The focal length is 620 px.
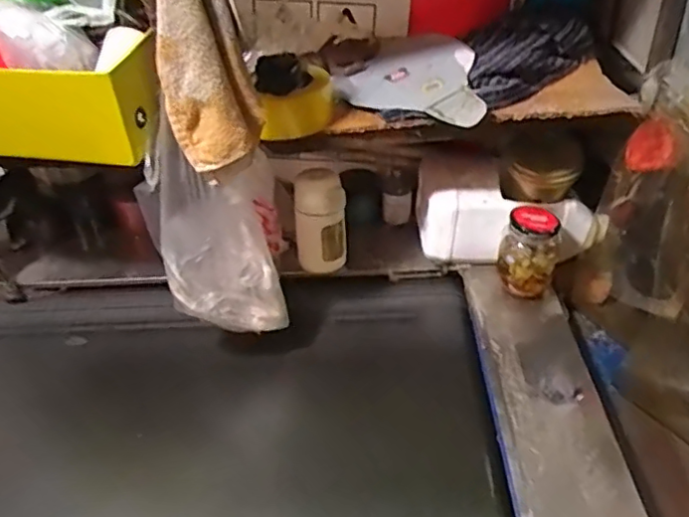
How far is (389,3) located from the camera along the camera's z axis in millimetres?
956

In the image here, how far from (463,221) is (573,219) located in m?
0.162

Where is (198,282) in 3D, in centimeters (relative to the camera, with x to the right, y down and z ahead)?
(-18.3, 3.1, 79.0)

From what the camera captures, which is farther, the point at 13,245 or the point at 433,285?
the point at 13,245

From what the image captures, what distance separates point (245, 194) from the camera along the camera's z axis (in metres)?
0.848

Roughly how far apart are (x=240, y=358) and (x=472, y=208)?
402mm

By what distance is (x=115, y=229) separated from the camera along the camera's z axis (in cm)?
110.2

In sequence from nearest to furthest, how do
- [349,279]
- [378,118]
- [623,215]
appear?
1. [378,118]
2. [623,215]
3. [349,279]

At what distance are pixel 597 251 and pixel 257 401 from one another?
0.554 metres

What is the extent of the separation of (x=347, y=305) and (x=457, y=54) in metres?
0.397

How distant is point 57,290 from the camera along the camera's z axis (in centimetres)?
99.5

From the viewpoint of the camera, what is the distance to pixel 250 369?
881 millimetres

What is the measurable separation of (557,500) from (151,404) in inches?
23.09

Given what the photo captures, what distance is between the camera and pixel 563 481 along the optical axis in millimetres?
657

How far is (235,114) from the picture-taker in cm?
65.3

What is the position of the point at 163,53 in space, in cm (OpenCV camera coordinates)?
(-17.8, -20.3, 62.3)

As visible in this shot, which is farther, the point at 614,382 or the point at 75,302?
the point at 75,302

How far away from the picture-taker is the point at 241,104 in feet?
2.134

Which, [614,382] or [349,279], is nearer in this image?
[614,382]

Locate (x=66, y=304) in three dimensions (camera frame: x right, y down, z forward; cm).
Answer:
(-42.9, 7.1, 98.3)

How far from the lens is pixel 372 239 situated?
108.8 cm

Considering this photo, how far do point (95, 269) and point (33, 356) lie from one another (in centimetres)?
15.7

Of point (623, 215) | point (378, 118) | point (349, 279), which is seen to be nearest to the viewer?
point (378, 118)
